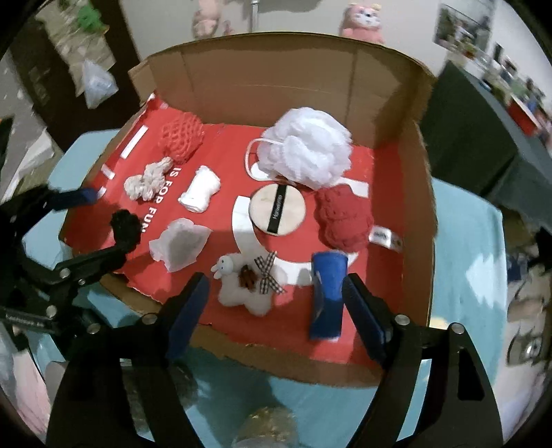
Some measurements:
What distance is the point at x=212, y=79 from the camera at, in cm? 22.2
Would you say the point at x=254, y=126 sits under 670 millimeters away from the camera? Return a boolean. True
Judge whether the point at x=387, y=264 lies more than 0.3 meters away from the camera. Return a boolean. False
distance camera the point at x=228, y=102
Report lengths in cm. 25.1
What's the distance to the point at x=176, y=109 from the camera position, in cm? 27.7
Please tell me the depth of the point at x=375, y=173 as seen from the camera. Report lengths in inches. 9.0
